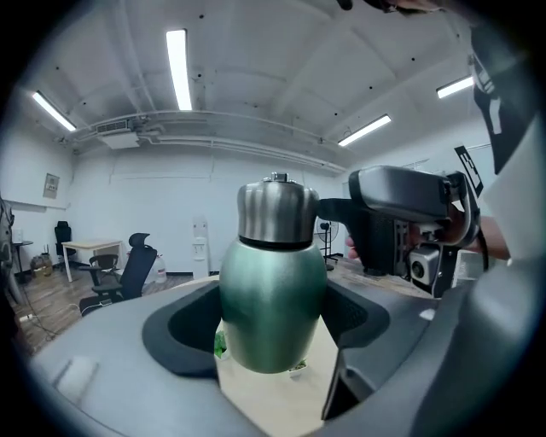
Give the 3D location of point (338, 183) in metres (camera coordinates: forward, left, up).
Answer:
(4.036, -2.228, 1.179)

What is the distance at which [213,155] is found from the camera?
2.639 meters

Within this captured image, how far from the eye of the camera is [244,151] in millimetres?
2571

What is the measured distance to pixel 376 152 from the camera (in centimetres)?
274.2

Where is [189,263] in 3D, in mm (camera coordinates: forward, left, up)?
(2343, 1735, -958)

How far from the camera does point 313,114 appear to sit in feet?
8.449

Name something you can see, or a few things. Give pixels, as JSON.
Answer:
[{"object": "bottle", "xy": [272, 298]}]

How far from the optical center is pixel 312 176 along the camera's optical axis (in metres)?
3.641

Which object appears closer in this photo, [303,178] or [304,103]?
[304,103]

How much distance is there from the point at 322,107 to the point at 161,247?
15.354 ft

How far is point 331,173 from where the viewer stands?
155.88 inches

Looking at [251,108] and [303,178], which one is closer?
[251,108]

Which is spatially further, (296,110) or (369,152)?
(369,152)

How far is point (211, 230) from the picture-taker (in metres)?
2.554

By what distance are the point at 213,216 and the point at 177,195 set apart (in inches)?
35.01

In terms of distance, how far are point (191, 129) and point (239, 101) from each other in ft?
4.025

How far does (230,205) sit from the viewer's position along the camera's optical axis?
273.7 cm

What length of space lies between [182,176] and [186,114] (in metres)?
1.310
